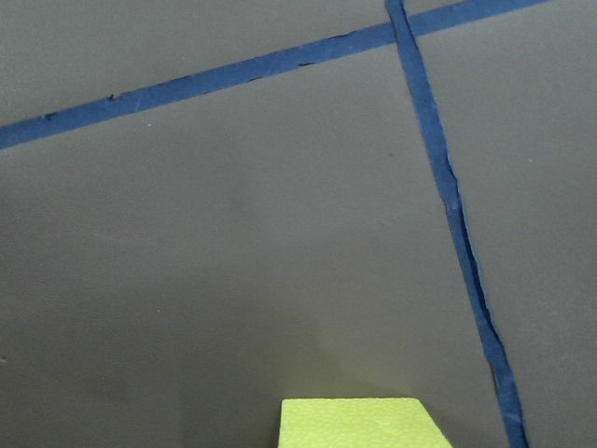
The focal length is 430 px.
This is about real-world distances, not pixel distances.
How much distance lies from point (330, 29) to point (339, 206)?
0.263 ft

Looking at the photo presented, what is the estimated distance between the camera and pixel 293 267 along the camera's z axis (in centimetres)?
19.2

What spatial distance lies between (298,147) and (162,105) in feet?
0.21

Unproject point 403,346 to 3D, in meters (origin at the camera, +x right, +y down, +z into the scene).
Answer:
(0.046, 0.053, 0.191)

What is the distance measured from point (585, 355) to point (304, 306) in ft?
0.41

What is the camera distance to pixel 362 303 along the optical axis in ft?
0.63

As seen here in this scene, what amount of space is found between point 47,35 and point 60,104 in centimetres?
3.2

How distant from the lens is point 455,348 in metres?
0.19

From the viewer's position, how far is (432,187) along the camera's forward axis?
0.635 feet

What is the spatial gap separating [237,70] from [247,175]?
48 millimetres

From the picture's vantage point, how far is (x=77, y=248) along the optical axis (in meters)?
0.19

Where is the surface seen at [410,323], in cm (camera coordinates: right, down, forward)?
(4.9, 4.3, 19.1)

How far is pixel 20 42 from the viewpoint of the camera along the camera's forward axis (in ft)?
0.64

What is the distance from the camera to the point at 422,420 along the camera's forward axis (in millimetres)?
167

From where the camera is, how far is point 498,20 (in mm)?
196

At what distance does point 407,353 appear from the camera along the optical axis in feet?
0.63

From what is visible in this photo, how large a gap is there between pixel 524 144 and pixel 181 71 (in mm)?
157

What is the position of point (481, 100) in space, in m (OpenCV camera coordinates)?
(0.082, -0.057, 0.195)
